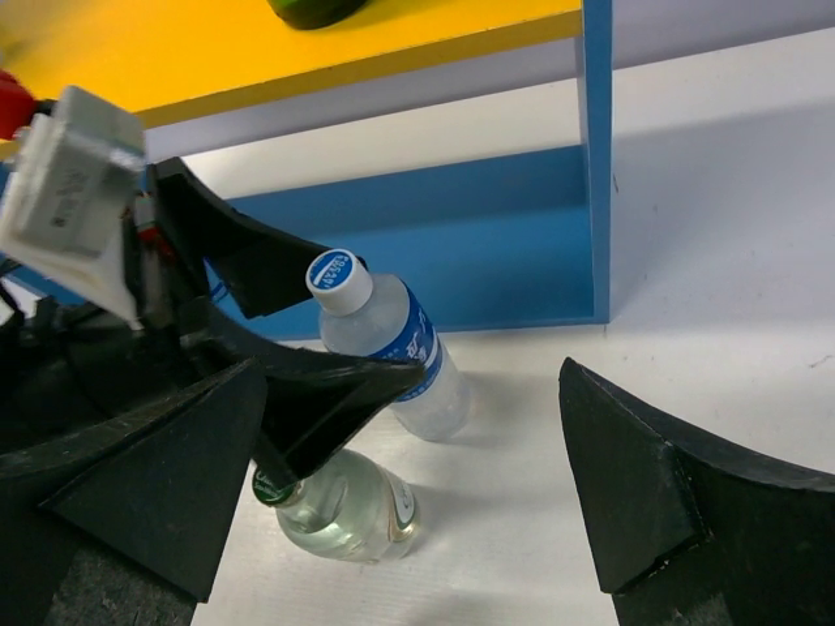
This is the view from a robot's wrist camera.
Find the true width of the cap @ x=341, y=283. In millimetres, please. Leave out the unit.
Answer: 29
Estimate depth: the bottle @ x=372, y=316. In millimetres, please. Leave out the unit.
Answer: 285
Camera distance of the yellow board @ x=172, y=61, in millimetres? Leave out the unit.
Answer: 288
